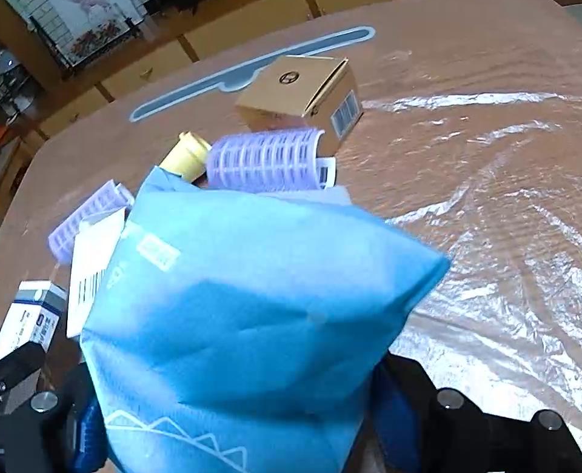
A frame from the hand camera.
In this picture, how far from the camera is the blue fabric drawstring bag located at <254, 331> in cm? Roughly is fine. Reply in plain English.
Maybe 7 centimetres.
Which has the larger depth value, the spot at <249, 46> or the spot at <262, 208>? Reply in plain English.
The spot at <249, 46> sits farther back.
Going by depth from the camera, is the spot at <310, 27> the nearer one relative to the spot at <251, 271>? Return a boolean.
false
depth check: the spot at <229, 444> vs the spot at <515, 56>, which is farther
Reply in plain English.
The spot at <515, 56> sits farther back.
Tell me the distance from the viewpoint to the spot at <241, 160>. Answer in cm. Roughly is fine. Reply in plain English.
The depth is 20 centimetres.
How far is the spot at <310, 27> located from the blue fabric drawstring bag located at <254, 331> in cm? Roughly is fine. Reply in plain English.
roughly 35 centimetres
